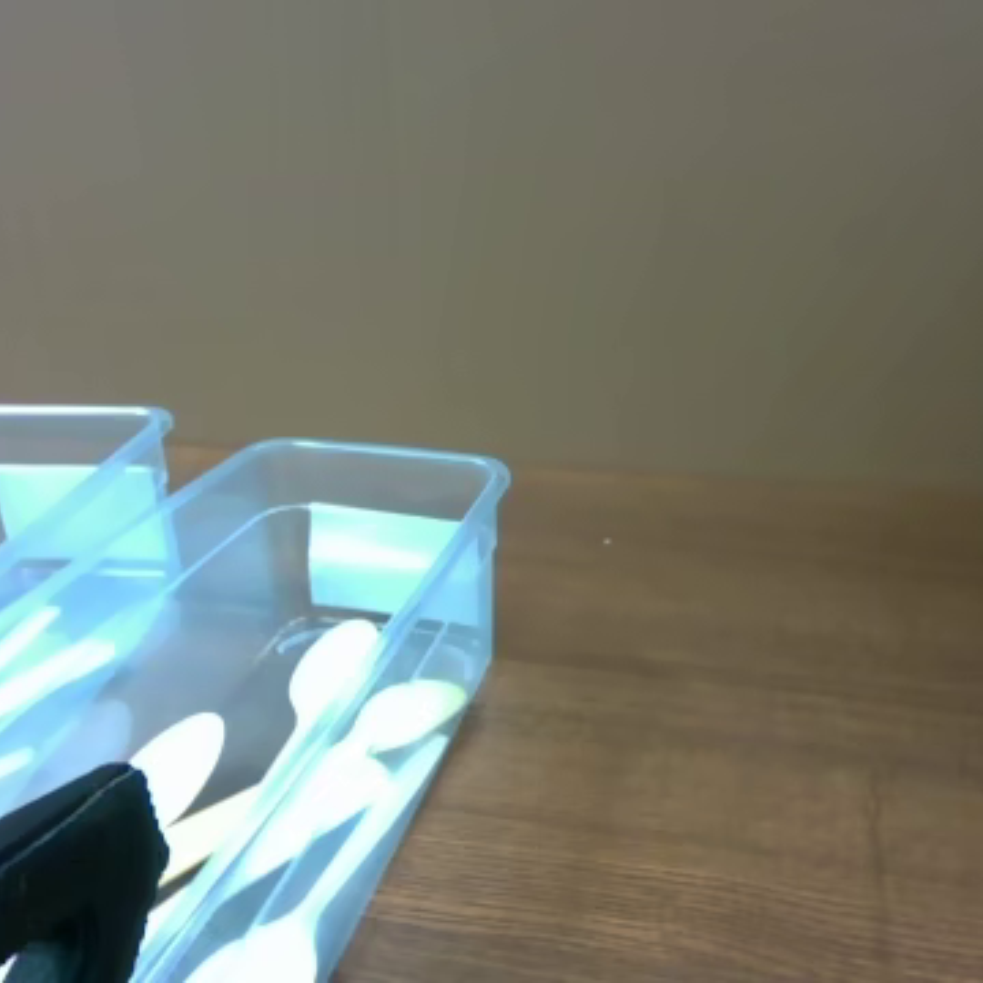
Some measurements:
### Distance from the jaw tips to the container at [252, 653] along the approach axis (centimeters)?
About 28.7 cm

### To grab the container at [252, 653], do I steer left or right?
Left

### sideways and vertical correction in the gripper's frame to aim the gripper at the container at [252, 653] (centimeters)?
Left 16.6 cm / down 18.2 cm

